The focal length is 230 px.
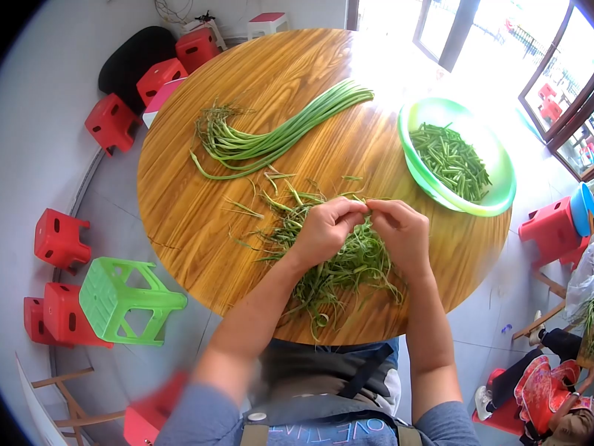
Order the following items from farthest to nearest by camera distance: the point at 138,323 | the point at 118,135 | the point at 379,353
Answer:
the point at 118,135 → the point at 138,323 → the point at 379,353

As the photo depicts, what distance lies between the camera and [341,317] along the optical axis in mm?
344

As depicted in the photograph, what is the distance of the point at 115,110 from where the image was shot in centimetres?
110.4

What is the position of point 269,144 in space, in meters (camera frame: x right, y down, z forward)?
(-0.057, -0.161, 0.447)

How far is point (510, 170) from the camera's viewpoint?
320mm

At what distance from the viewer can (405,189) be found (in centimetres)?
41.2

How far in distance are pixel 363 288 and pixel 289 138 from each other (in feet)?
1.08

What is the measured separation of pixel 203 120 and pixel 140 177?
8.74 inches

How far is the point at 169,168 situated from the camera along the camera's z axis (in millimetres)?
477

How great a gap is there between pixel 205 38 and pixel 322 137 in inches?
68.57

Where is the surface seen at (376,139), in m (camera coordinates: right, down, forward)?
(0.173, -0.184, 0.455)

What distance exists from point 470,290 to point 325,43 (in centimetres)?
86.7

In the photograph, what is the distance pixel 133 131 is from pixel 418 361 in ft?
6.68

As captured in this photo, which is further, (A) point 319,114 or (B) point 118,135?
(B) point 118,135

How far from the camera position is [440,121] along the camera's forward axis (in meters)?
0.44

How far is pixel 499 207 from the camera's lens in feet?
0.94

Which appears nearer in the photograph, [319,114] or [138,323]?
[319,114]

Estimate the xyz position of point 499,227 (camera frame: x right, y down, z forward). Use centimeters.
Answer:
(46.7, 0.5, 37.0)

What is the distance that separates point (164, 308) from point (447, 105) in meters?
1.23

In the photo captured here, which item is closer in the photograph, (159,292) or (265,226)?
(265,226)

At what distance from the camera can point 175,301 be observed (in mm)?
874

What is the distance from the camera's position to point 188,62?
146.9 cm

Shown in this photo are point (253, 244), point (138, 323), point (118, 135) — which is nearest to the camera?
point (253, 244)
